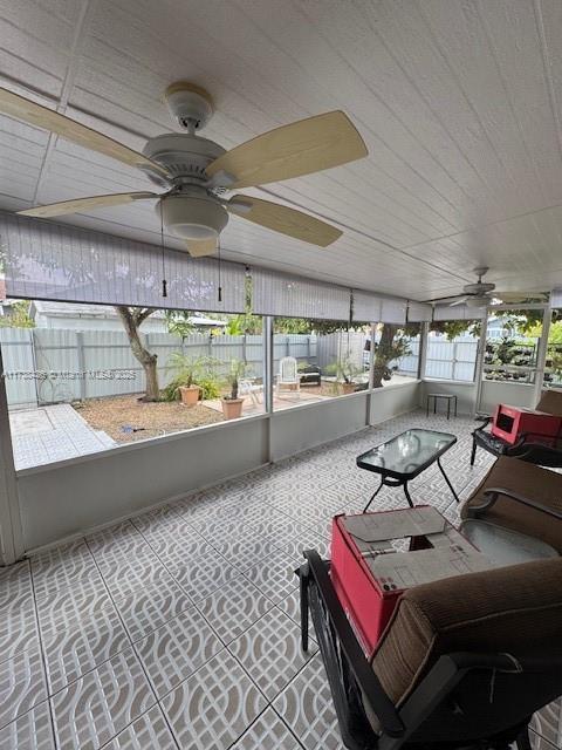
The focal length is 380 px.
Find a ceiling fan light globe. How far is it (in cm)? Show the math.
Location: (192, 217)
Endpoints: (156, 210), (226, 223)
Size in pixels = sqrt((226 - 156)**2 + (223 - 210)**2) = 71 px
Actual size ~ 21.7 cm
Depth = focal length * actual size / size in pixels = 380 * 21.7 / 71 = 116.1 cm
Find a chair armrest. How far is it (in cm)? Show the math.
Location: (353, 648)
Endpoints: (306, 550), (395, 735)
Size in pixels = sqrt((395 - 306)**2 + (735 - 550)**2) = 205 px
Actual size ~ 55.6 cm
Depth = focal length * actual size / size in pixels = 380 * 55.6 / 205 = 103.1 cm
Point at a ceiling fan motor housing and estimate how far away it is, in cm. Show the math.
Location: (183, 155)
Endpoints: (143, 152), (221, 155)
Size in pixels = sqrt((221 - 143)**2 + (155 - 152)**2) = 78 px
Actual size ~ 22.0 cm
Depth = focal length * actual size / size in pixels = 380 * 22.0 / 78 = 107.2 cm
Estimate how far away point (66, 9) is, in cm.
85.2
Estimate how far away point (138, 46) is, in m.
0.94
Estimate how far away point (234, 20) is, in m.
0.88
